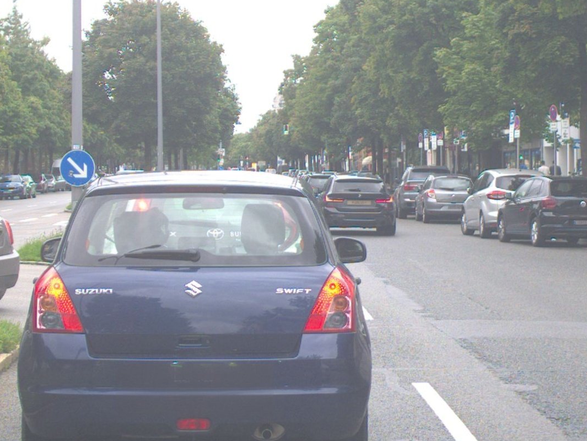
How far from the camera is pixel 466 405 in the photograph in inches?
484

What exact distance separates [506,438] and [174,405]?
2.89 meters

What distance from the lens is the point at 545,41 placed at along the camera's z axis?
45841 millimetres

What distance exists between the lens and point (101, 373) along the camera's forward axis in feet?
28.3

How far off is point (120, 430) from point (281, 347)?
32.3 inches

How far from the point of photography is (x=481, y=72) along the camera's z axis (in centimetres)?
5793

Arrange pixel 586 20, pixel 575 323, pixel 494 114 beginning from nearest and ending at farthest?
pixel 575 323
pixel 586 20
pixel 494 114

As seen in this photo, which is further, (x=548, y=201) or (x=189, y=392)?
(x=548, y=201)

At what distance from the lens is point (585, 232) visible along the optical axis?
3794cm

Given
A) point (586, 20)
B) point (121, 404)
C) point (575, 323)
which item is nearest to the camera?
point (121, 404)

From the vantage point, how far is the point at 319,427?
8644mm

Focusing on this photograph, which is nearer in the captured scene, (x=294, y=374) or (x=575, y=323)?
(x=294, y=374)

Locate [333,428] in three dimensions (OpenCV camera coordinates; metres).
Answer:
(0.19, 0.95, 8.70)

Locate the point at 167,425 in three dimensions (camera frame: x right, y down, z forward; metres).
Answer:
(-0.57, 0.92, 8.57)

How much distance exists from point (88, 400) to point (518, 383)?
5.79m

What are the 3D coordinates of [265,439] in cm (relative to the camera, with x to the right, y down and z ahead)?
(-13, 99, 865)

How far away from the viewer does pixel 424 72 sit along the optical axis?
64.7 meters

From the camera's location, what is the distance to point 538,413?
12042 millimetres

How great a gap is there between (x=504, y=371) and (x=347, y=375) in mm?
6069

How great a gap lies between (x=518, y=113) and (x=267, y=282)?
49.1m

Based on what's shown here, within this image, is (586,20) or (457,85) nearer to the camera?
(586,20)

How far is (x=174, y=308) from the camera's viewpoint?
28.3ft

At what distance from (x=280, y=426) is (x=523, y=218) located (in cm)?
3219
